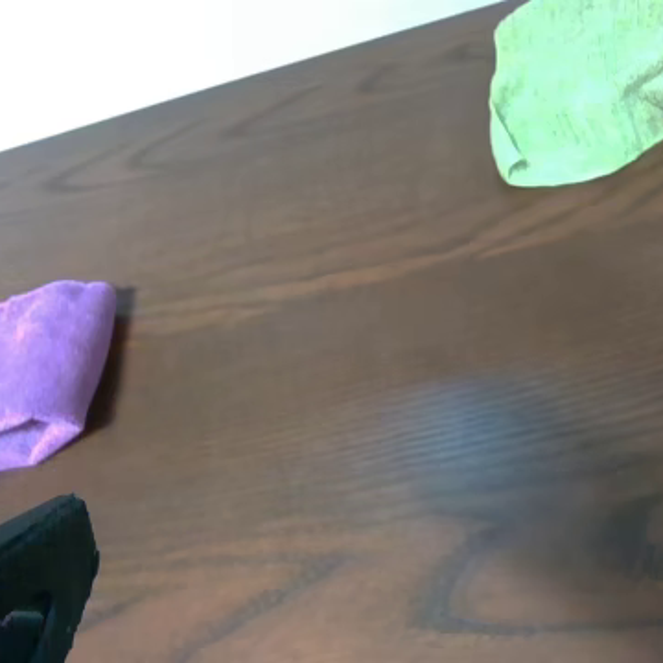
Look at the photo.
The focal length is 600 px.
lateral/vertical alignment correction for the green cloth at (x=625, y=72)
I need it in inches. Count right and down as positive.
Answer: 6.7, -2.4
